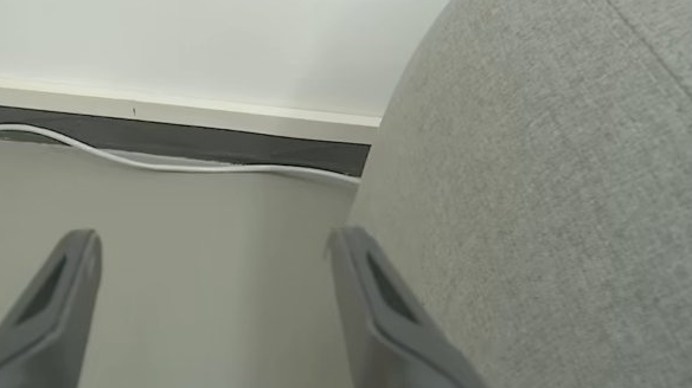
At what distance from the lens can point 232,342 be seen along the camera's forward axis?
40.5 cm

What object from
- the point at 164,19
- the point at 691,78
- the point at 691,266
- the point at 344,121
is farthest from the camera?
the point at 344,121

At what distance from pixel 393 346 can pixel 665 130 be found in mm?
108

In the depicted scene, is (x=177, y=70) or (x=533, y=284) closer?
(x=533, y=284)

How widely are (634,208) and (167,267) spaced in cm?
34.8

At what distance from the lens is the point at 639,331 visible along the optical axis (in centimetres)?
14.4

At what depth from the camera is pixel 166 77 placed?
0.481m

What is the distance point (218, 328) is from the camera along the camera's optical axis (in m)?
0.411

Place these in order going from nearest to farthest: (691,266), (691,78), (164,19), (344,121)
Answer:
(691,266), (691,78), (164,19), (344,121)

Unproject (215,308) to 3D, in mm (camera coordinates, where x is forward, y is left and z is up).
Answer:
(422, 94, -84)

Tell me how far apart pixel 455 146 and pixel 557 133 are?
51 millimetres

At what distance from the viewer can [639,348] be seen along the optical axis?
0.142 metres

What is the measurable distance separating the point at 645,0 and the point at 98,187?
410 millimetres

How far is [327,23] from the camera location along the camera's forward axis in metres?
0.460

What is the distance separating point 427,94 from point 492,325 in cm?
11.9

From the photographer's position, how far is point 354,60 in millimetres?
485

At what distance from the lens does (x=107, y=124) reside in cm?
50.2

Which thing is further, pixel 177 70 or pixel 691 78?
pixel 177 70

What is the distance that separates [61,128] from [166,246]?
16.1 cm

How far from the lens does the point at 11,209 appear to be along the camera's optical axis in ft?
1.443

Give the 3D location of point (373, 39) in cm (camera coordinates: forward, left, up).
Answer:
(47.5, -2.0, 11.9)

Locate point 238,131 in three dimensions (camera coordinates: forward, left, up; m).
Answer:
(0.515, 0.093, 0.055)

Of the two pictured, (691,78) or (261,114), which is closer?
(691,78)
